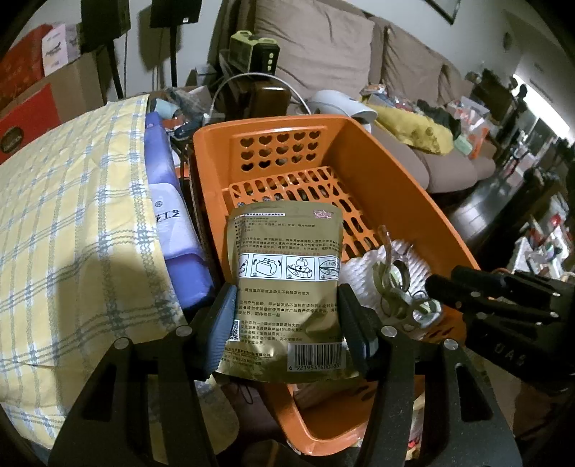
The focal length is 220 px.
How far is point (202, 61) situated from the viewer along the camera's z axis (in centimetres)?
73.8

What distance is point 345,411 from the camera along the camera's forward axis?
0.117 metres

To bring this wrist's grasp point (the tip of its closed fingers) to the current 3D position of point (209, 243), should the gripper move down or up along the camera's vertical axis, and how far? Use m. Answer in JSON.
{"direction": "up", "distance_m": 0.025}

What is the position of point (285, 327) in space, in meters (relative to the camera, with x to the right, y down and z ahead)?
(0.000, 0.049, 0.105)

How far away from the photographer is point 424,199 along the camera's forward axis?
220 mm

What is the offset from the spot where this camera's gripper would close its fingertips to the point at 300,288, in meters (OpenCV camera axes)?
(0.008, -0.004, -0.014)

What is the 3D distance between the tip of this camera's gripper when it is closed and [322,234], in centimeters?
4.1

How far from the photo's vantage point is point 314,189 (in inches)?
12.24

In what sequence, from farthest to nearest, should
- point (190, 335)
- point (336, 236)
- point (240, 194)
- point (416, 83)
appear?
point (416, 83), point (240, 194), point (336, 236), point (190, 335)

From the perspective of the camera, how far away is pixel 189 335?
0.072m

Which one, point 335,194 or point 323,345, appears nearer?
point 323,345

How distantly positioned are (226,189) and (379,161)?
0.214 m

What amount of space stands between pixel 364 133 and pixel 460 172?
846mm

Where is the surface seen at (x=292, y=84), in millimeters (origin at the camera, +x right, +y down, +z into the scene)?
(23, -485, 623)

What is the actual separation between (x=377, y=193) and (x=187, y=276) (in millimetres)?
257

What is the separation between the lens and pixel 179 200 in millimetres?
159

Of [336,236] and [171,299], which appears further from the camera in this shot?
[336,236]

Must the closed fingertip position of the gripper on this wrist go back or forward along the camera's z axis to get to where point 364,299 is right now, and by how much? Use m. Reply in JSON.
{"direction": "forward", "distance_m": 0.072}

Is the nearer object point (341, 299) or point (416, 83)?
point (341, 299)

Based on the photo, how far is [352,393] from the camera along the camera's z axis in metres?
0.141

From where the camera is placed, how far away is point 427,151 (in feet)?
2.304

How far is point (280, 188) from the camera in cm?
30.2

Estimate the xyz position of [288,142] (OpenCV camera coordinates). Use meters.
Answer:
(0.004, -0.126, 0.299)

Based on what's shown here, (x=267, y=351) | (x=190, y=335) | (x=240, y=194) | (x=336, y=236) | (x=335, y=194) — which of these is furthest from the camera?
(x=335, y=194)

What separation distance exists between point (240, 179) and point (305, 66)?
58.7 centimetres

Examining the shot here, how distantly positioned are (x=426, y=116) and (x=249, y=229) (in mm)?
1079

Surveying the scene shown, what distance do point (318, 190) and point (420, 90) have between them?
3.819 ft
